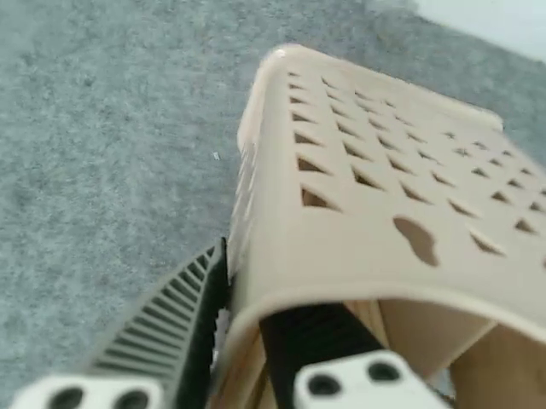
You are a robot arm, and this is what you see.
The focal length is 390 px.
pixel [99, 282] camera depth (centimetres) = 22.9
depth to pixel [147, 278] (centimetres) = 23.2
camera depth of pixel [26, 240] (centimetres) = 22.5
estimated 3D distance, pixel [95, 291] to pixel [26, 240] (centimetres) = 4.9
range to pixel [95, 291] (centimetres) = 22.8
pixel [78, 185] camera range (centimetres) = 23.0
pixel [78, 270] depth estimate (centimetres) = 22.8
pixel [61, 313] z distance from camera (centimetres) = 22.4
